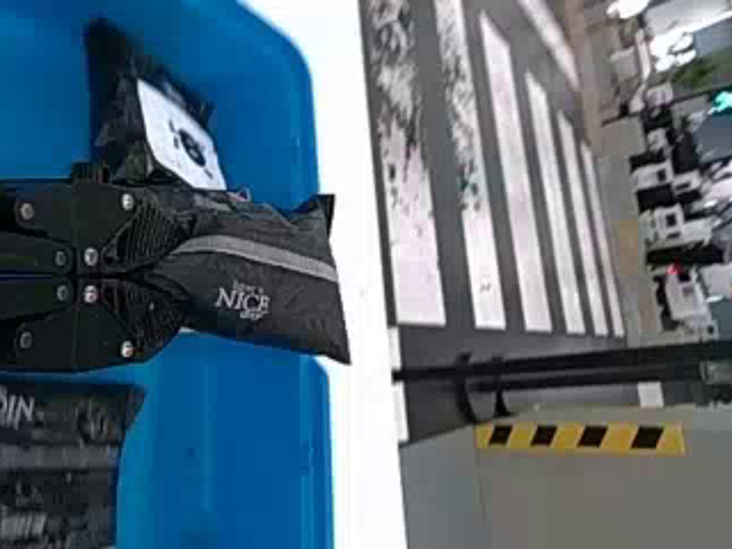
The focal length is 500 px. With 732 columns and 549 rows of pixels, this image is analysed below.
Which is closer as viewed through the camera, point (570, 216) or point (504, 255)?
point (504, 255)

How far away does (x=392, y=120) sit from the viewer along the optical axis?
7.038 feet

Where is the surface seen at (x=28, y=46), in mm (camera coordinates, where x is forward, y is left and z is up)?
(240, 170, 115)

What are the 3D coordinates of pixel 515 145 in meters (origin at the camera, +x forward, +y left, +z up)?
(3.541, -1.049, 0.912)

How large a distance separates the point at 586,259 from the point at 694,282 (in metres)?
4.31

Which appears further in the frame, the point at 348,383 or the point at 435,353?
the point at 435,353

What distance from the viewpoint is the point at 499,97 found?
3.44m

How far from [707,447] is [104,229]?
6.913ft

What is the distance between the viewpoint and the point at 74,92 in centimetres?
25.6

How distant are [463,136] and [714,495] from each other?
6.394ft

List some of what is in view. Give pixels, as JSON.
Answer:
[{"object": "black package", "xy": [268, 293]}]

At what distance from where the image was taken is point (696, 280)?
308.13 inches

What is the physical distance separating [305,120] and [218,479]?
0.22 m

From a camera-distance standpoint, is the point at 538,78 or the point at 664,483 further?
the point at 538,78

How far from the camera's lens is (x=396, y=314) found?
1.89 m

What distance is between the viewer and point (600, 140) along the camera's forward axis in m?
6.17

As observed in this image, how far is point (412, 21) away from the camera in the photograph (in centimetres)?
251.2

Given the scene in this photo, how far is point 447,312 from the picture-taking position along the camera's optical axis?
88.17 inches
